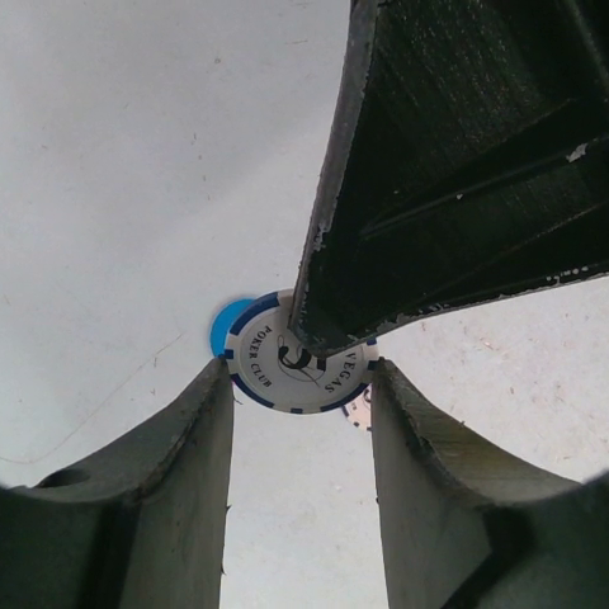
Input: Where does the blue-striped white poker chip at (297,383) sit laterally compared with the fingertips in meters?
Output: It's 0.002 m left.
